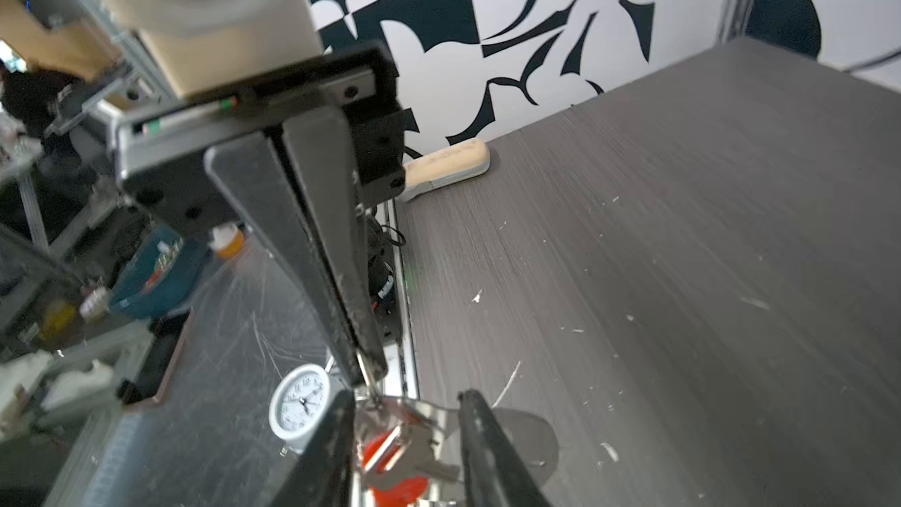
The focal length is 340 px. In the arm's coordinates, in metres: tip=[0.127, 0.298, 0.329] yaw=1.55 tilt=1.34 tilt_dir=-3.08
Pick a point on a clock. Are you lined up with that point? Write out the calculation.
Clock: at (306, 392)
Spot straight below the gripper: (432, 435)
Gap right in the image ~ -0.230 m
Gap up in the image ~ 0.140 m
Image right, in the arm's axes = (cos(yaw), sin(yaw)) = (cos(1.55), sin(1.55)) = (0.021, 1.000)
Image up, in the arm's axes = (-sin(yaw), cos(yaw)) = (-1.000, 0.021)
Move = gap right * image right + gap up * image up = -0.230 * (0.021, 1.000) + 0.140 * (-1.000, 0.021) = (-0.145, -0.227) m
Target = tip + move = (0.127, 0.298) + (-0.145, -0.227) = (-0.018, 0.071) m
Length of the move = sqrt((-0.145)**2 + (-0.227)**2) = 0.269 m
Lined up (within 0.02 m)? 0.269 >= 0.02, so no
